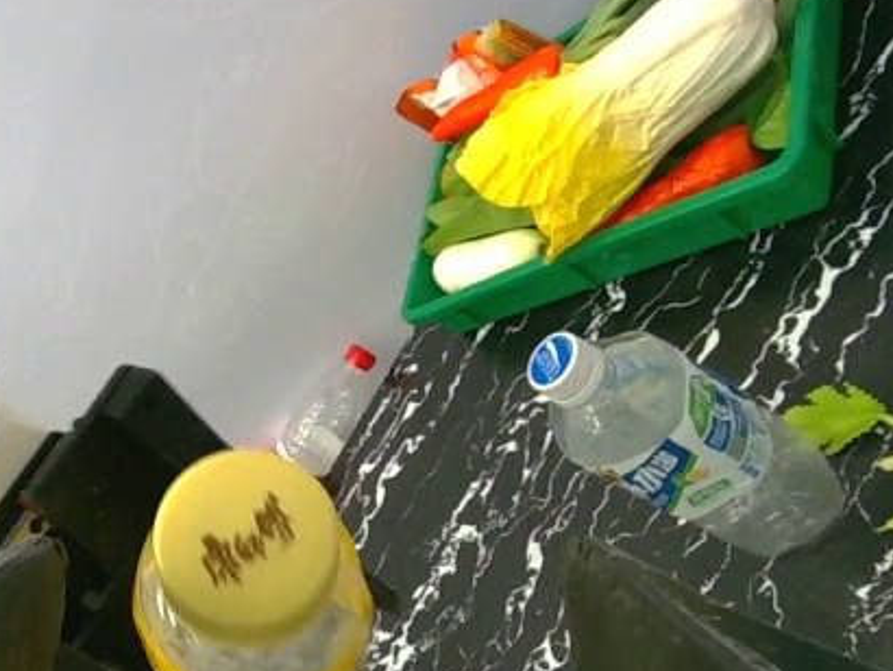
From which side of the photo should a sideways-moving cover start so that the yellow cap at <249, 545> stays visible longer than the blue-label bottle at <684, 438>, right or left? right
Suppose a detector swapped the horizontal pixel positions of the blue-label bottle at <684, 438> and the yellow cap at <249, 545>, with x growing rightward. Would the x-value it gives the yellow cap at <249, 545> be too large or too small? too large
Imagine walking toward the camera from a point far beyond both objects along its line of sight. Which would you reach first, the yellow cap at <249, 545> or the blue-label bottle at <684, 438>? the blue-label bottle
